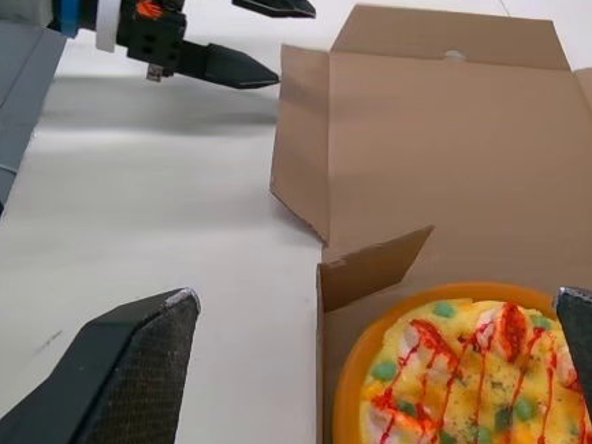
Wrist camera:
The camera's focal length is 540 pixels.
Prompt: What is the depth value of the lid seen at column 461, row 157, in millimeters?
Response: Estimated at 374 mm.

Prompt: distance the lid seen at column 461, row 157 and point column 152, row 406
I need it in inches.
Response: Straight line: 13.2 in.

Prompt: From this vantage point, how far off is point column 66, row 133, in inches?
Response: Maybe 14.6 in.

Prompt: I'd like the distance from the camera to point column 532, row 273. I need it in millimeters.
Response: Close to 311 mm.

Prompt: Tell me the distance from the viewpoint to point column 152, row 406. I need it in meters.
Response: Its depth is about 0.078 m.

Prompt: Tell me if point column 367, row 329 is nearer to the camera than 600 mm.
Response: yes

